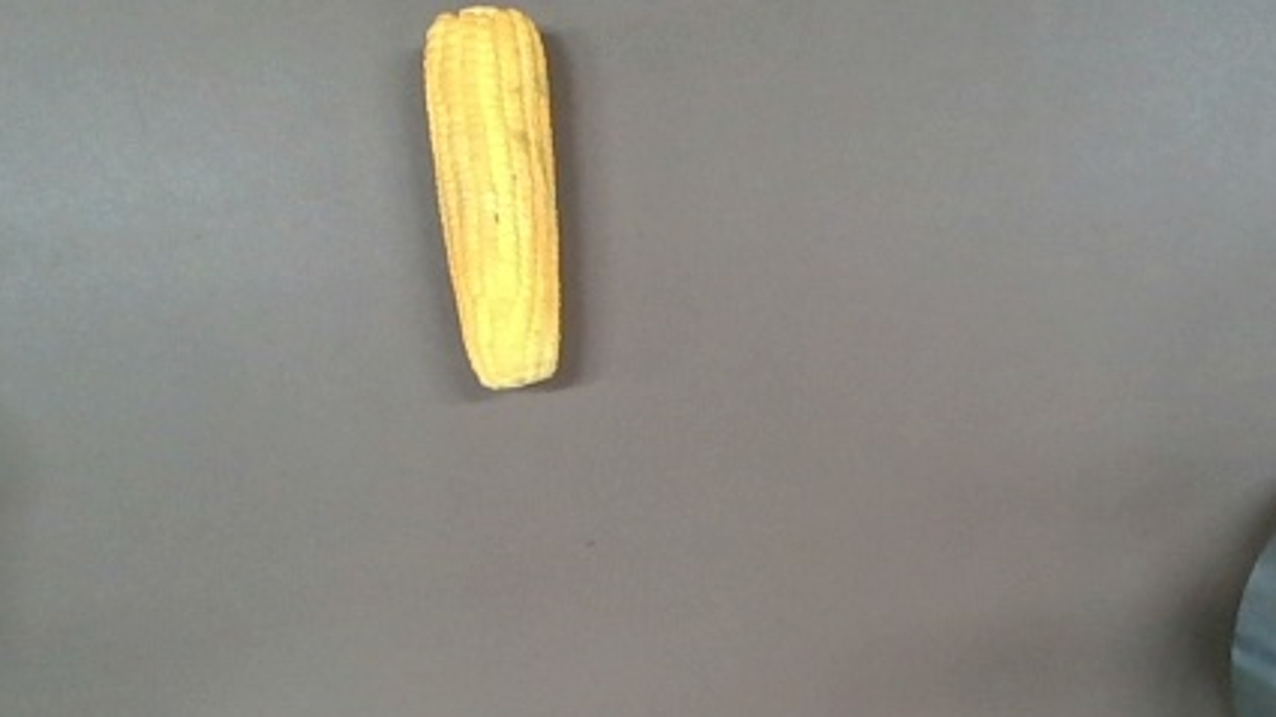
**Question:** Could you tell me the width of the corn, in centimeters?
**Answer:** The corn has a width of 5 cm.

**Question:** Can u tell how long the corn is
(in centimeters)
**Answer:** Measured along its longest side, the corn is about 15 cm.

